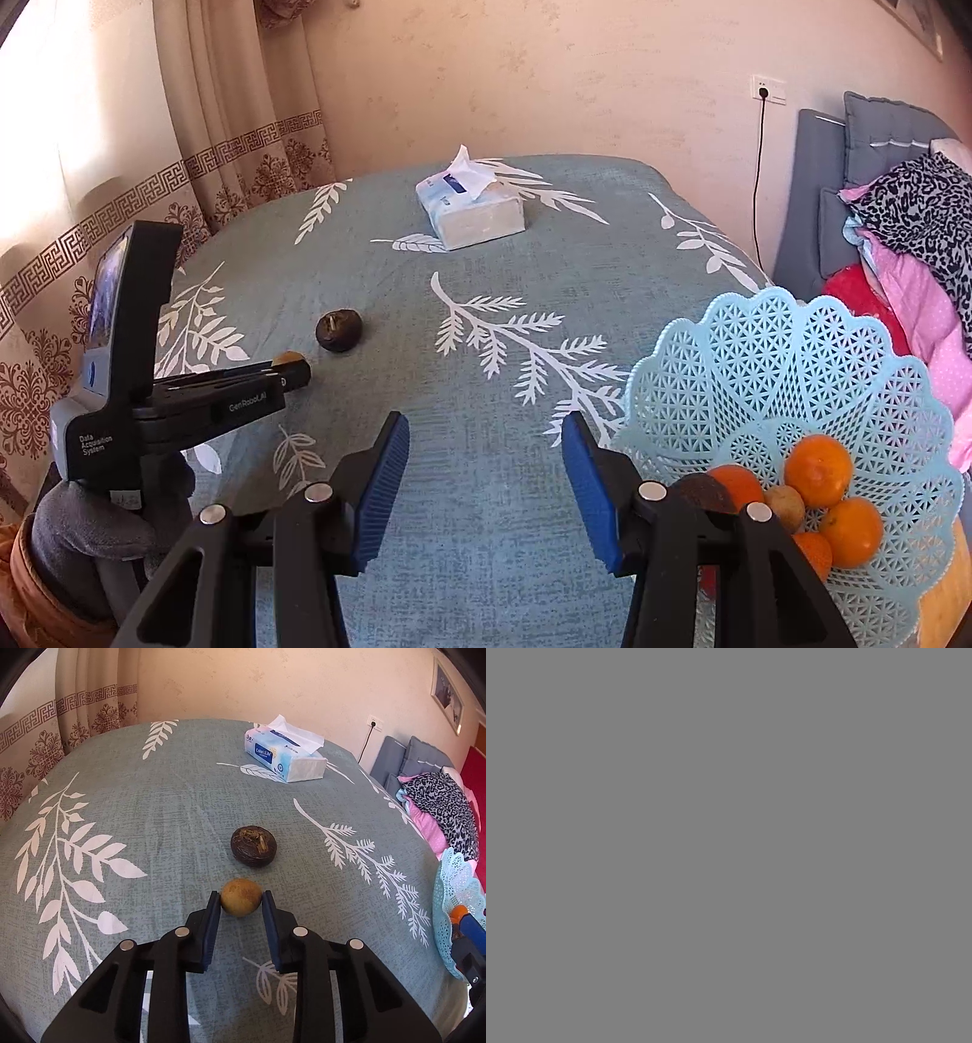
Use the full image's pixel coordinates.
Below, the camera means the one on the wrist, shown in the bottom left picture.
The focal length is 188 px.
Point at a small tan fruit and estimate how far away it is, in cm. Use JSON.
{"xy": [241, 897], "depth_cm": 11.4}
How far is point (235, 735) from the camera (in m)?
0.337
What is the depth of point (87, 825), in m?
0.158
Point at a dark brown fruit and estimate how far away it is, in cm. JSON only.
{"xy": [253, 845], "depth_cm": 15.1}
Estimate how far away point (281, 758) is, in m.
0.243
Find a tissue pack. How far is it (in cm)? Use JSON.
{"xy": [284, 755], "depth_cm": 23.6}
